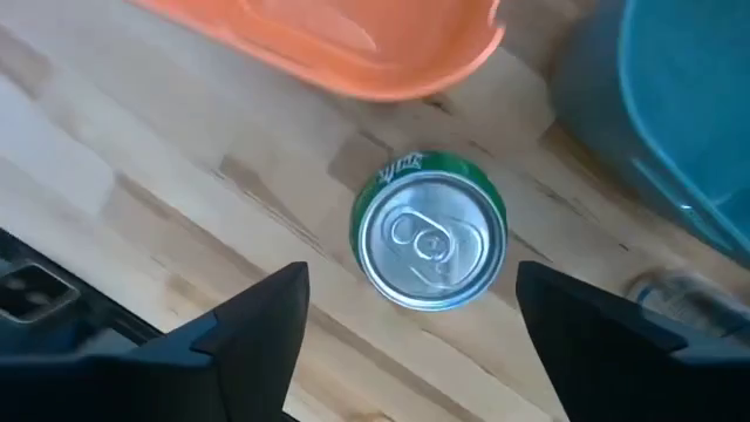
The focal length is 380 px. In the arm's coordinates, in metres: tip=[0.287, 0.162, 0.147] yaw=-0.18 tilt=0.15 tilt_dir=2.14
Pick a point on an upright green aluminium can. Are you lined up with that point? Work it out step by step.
Upright green aluminium can: pixel (430, 239)
Going straight down, the gripper lands at: (420, 239)
Error right in the image ~ 0.003 m
Error up in the image ~ 0.000 m
Image right, in the arm's axes = (cos(yaw), sin(yaw)) = (cos(-0.18), sin(-0.18)) = (0.984, -0.179)
Image up, in the arm's axes = (-sin(yaw), cos(yaw)) = (0.179, 0.984)
Move = error right * image right + error up * image up = 0.003 * (0.984, -0.179) + 0.000 * (0.179, 0.984) = (0.003, -0.001) m
Goal = tip + move = (0.287, 0.162) + (0.003, -0.001) = (0.290, 0.161) m
Distance to move = sqrt(0.003**2 + (-0.001)**2) = 0.003 m
Lined up (within 0.02 m)? 0.003 < 0.02, so yes
